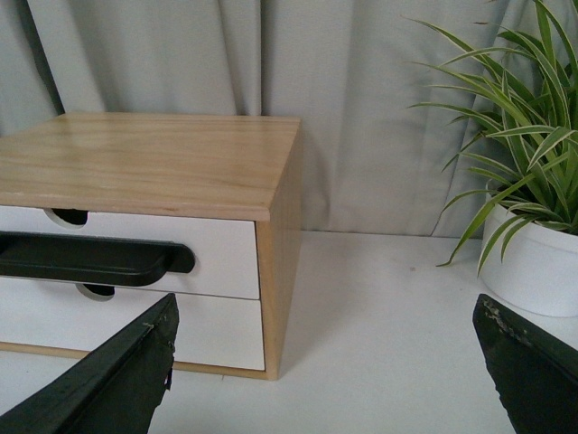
1. From the fingertips, how far forward (along the gripper axis) is the drawer at (223, 246)? Use a full sentence.
In the gripper's forward direction, the gap from the tips to the drawer at (223, 246) measures 6.4in.
2. how much do we shift the wrist sideways to center the fingers on the drawer at (223, 246)
Use a full sentence.
The left/right gap between the gripper fingers and the drawer at (223, 246) measures 2.4in left.
